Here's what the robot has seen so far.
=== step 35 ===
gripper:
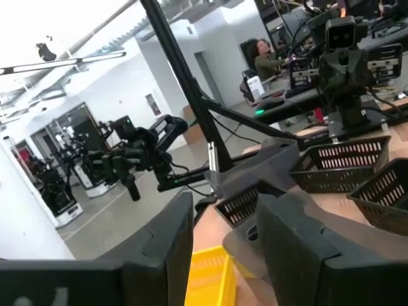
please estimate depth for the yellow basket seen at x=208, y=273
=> From where the picture was taken, the yellow basket seen at x=208, y=273 is about 0.400 metres away.
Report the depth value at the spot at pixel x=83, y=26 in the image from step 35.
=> The camera sees the spot at pixel x=83, y=26 in the image from step 35 at a depth of 4.419 metres.
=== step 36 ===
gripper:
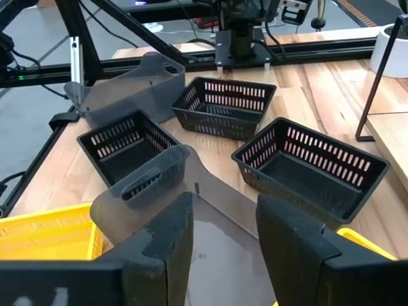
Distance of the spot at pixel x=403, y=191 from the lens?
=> The distance between the camera and the spot at pixel x=403, y=191 comes out to 0.354 metres.
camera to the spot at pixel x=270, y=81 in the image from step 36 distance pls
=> Measured from the camera, the spot at pixel x=270, y=81 in the image from step 36 is 0.588 metres away.
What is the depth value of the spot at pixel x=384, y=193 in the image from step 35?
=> In camera coordinates, the spot at pixel x=384, y=193 in the image from step 35 has a depth of 0.383 metres.
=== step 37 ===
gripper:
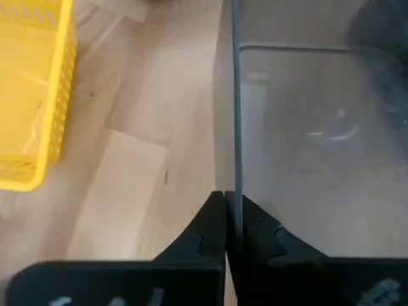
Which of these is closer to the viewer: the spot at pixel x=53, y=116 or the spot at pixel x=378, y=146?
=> Of the spot at pixel x=53, y=116 and the spot at pixel x=378, y=146, the camera is closer to the spot at pixel x=53, y=116.
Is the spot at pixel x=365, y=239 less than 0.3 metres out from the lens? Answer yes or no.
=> yes
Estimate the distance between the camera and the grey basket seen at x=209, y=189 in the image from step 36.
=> The depth of the grey basket seen at x=209, y=189 in the image from step 36 is 0.358 metres.
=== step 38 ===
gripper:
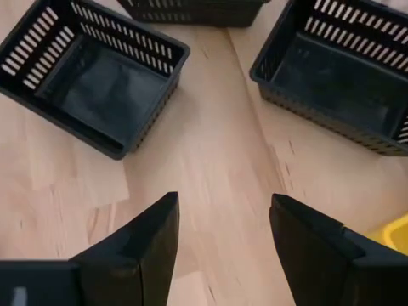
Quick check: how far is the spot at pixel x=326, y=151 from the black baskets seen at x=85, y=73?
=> The estimated distance from the black baskets seen at x=85, y=73 to the spot at pixel x=326, y=151 is 0.255 metres.
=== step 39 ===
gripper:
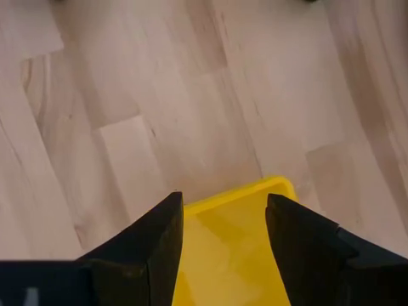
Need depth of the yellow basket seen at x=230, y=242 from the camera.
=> The camera is separated from the yellow basket seen at x=230, y=242 by 0.264 metres.
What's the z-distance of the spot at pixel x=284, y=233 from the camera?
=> Along the camera's viewing axis, the spot at pixel x=284, y=233 is 0.088 metres out.
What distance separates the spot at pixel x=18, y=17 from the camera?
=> In camera coordinates, the spot at pixel x=18, y=17 has a depth of 0.242 metres.
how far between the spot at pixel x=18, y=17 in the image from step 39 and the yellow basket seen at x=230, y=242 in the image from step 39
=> Measured point to point, the spot at pixel x=18, y=17 in the image from step 39 and the yellow basket seen at x=230, y=242 in the image from step 39 are 0.282 metres apart.
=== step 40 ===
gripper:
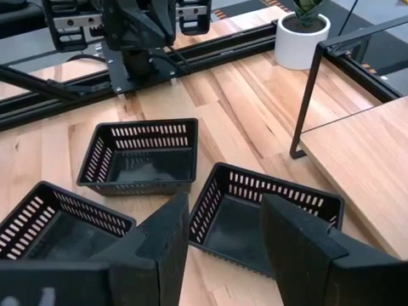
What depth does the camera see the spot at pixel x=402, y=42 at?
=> In this image, the depth of the spot at pixel x=402, y=42 is roughly 1.974 metres.
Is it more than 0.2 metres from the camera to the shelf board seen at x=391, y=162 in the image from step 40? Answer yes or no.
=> yes
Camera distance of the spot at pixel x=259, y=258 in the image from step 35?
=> Relative to the camera, the spot at pixel x=259, y=258 in the image from step 35 sits at a depth of 0.379 metres.
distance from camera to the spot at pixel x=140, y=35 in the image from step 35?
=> The estimated depth of the spot at pixel x=140, y=35 in the image from step 35 from the camera is 4.971 metres.
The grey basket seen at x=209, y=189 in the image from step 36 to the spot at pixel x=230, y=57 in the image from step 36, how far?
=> The actual distance between the grey basket seen at x=209, y=189 in the image from step 36 and the spot at pixel x=230, y=57 in the image from step 36 is close to 0.390 metres.
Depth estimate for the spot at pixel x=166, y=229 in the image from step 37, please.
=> In camera coordinates, the spot at pixel x=166, y=229 in the image from step 37 has a depth of 0.194 metres.
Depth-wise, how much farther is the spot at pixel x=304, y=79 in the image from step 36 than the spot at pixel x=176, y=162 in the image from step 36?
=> Subtracting the depth of the spot at pixel x=176, y=162 in the image from step 36 from that of the spot at pixel x=304, y=79 in the image from step 36 gives 0.229 metres.
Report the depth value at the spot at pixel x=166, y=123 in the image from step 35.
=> As far as I can tell, the spot at pixel x=166, y=123 in the image from step 35 is 1.106 metres from the camera.
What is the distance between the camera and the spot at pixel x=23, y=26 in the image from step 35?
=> The range from the camera to the spot at pixel x=23, y=26 in the image from step 35 is 3.827 metres.
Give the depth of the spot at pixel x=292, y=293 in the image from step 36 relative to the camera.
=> The range from the camera to the spot at pixel x=292, y=293 in the image from step 36 is 0.075 metres.
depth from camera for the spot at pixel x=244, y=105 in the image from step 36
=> The range from the camera to the spot at pixel x=244, y=105 in the image from step 36 is 0.509 metres.
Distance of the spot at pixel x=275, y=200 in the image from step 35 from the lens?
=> The camera is separated from the spot at pixel x=275, y=200 in the image from step 35 by 0.096 metres.
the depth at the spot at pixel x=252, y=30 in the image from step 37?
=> The spot at pixel x=252, y=30 in the image from step 37 appears at a camera distance of 0.208 metres.
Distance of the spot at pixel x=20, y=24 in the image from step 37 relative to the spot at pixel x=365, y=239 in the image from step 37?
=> The 3D distance between the spot at pixel x=365, y=239 in the image from step 37 and the spot at pixel x=20, y=24 in the image from step 37 comes to 0.295 metres.
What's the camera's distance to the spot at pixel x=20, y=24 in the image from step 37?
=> Relative to the camera, the spot at pixel x=20, y=24 in the image from step 37 sits at a depth of 0.181 metres.
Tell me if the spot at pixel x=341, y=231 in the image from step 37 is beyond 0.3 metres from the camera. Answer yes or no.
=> no
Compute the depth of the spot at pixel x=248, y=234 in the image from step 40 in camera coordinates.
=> As far as I can tell, the spot at pixel x=248, y=234 in the image from step 40 is 0.339 metres from the camera.
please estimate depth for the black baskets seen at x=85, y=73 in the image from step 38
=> As far as I can tell, the black baskets seen at x=85, y=73 in the image from step 38 is 0.288 metres from the camera.
